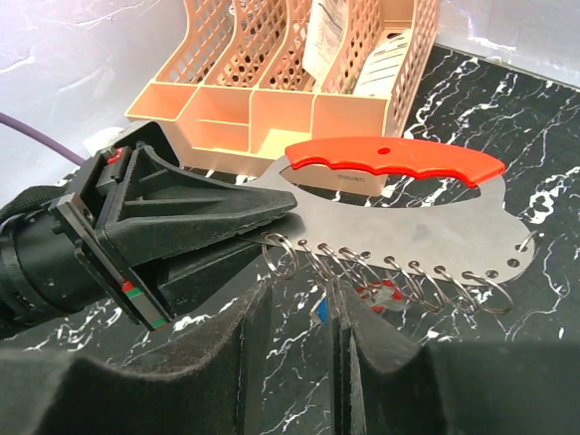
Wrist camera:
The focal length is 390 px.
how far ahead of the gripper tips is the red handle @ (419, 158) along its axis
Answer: 7.1 cm
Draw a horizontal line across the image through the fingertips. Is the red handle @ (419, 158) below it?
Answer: no
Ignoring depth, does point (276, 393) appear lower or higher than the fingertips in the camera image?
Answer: lower
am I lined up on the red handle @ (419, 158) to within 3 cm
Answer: no
